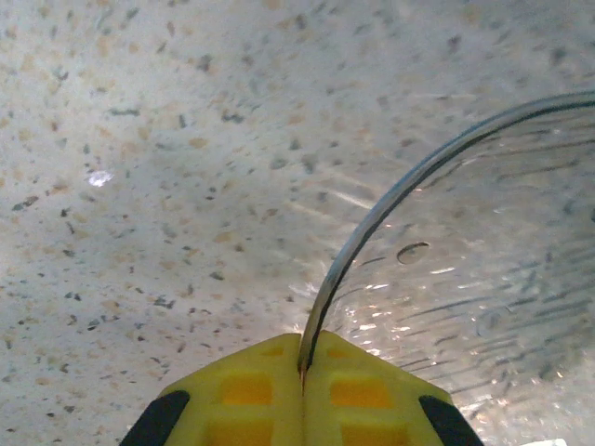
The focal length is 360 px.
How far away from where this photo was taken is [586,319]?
0.128m

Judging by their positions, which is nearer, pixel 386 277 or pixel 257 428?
pixel 257 428

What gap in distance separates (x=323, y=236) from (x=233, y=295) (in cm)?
3.1

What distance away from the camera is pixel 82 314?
10.2 cm

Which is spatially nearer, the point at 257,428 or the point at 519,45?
the point at 257,428

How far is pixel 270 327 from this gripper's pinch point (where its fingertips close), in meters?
0.021

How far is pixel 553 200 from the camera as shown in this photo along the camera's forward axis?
0.105 metres

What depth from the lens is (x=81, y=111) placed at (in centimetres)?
8.1

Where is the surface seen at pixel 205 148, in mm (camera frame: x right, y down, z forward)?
(-22, -18, 87)

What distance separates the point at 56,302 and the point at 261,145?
2.85 inches

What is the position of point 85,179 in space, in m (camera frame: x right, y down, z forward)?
(-0.051, -0.010, 0.087)

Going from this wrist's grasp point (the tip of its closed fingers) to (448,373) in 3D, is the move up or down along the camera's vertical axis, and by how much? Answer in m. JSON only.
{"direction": "down", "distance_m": 0.020}

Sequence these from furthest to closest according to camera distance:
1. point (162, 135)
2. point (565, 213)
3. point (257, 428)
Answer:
point (565, 213) → point (162, 135) → point (257, 428)

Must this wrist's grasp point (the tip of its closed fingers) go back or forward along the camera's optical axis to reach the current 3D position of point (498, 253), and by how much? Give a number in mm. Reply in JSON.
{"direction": "forward", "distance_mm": 17}

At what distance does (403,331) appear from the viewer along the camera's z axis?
0.119 m

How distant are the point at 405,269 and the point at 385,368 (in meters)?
0.043

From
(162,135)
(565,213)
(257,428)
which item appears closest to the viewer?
(257,428)

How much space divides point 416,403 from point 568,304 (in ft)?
0.321

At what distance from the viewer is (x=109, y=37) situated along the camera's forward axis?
7.5cm

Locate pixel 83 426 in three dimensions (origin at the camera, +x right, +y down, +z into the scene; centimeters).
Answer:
(-7.2, 6.8, 12.0)

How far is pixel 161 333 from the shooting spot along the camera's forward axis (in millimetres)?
108

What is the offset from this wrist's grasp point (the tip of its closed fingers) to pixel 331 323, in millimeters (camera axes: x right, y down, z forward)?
(10, -2, 22)

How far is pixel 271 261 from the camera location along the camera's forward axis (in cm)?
10.2

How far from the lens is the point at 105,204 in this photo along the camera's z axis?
0.296ft

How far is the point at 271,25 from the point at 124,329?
9.1cm

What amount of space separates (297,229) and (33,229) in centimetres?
6.7

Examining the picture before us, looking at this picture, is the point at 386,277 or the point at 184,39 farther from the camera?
the point at 386,277
